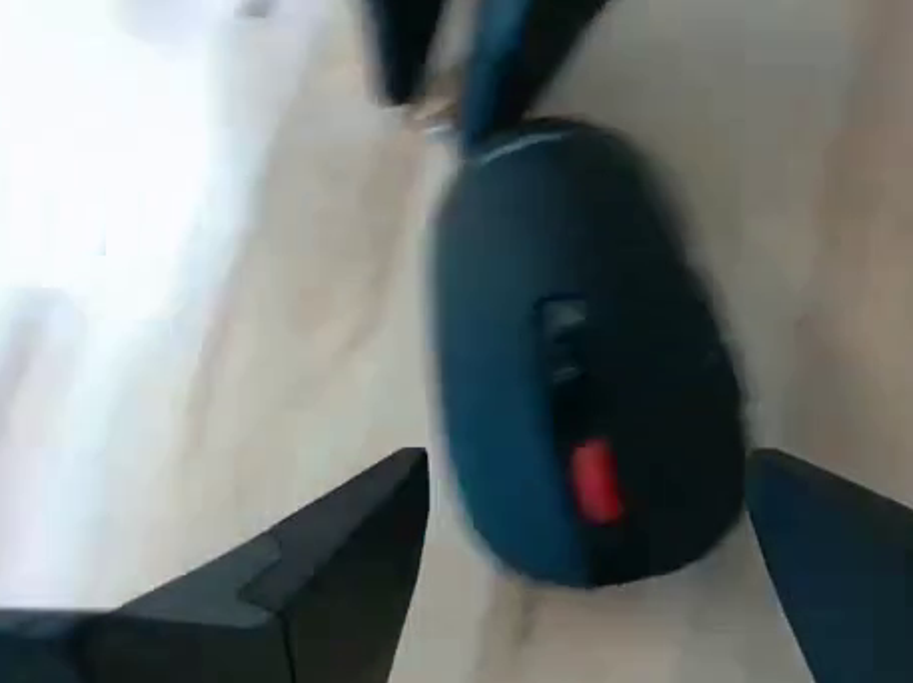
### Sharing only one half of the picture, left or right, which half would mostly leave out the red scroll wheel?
left

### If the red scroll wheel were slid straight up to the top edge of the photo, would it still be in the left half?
no

